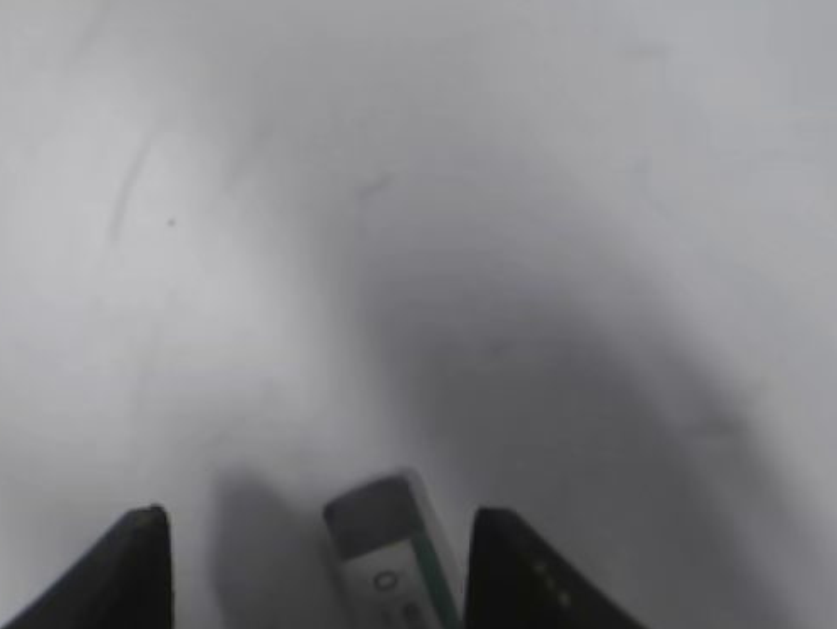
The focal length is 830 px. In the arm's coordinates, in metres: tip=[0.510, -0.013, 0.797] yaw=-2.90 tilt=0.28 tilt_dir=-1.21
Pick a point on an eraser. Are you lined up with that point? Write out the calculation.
Eraser: at (397, 582)
Spot straight below the gripper: (320, 542)
Offset right in the image ≈ 0.013 m
Offset up in the image ≈ -0.006 m
Image right, in the arm's axes = (cos(yaw), sin(yaw)) = (cos(-2.90), sin(-2.90)) = (-0.971, -0.239)
Image up, in the arm's axes = (-sin(yaw), cos(yaw)) = (0.239, -0.971)
Move = offset right · image right + offset up · image up = 0.013 · (-0.971, -0.239) + (-0.006) · (0.239, -0.971) = (-0.014, 0.003) m
Goal = tip + move = (0.510, -0.013) + (-0.014, 0.003) = (0.496, -0.010) m
Length of the move = √((-0.014)² + 0.003²) = 0.014 m
Lined up (within 0.02 m)? 0.014 < 0.02, so yes
